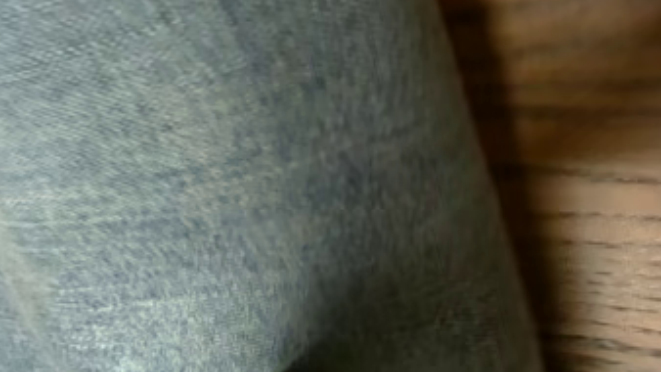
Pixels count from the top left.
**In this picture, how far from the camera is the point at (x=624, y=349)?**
That's 4.4 inches.

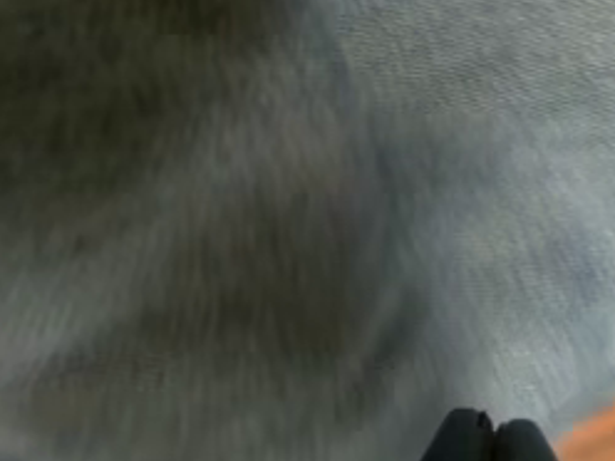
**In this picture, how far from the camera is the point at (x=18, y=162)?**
That's 5.1 inches.

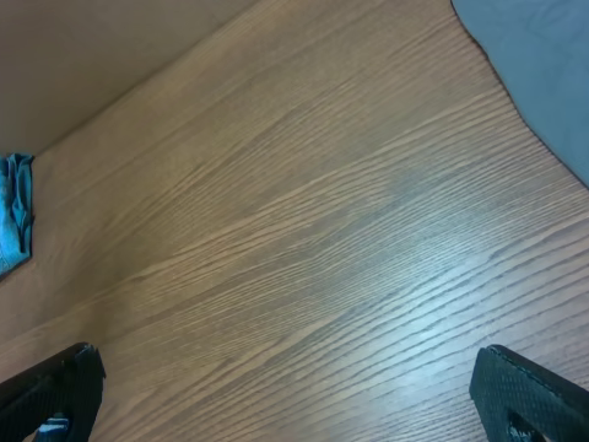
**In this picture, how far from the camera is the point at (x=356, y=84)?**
That's 20.1 inches.

